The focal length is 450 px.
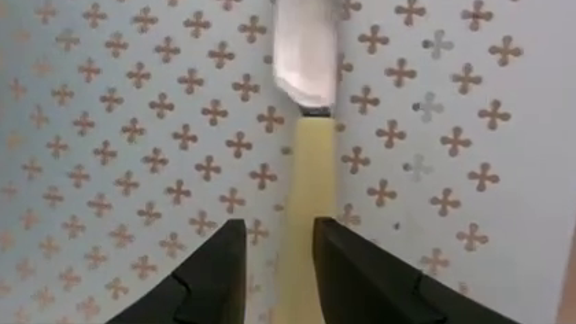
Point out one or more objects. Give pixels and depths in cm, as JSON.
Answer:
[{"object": "stand", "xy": [98, 117], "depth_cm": 12.7}]

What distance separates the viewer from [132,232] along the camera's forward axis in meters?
0.129

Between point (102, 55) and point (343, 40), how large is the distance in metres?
0.070

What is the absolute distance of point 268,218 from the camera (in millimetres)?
126

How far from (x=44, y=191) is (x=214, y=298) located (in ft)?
0.301

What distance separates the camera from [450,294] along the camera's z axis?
69mm

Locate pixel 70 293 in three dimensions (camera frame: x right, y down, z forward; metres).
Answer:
(-0.068, 0.041, 0.132)

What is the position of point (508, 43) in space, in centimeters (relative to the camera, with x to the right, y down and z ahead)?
(5.5, -3.0, 11.9)

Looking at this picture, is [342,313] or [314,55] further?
[314,55]

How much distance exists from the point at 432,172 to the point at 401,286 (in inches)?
2.25

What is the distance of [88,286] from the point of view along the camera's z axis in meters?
0.131

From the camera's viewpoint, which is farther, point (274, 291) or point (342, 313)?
point (274, 291)

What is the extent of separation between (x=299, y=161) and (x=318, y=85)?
2.0 cm

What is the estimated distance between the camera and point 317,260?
10.3cm

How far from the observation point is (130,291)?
0.131 metres

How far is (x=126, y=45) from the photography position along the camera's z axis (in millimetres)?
126

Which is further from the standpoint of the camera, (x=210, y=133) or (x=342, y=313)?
(x=210, y=133)

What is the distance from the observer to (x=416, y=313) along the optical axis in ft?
0.206
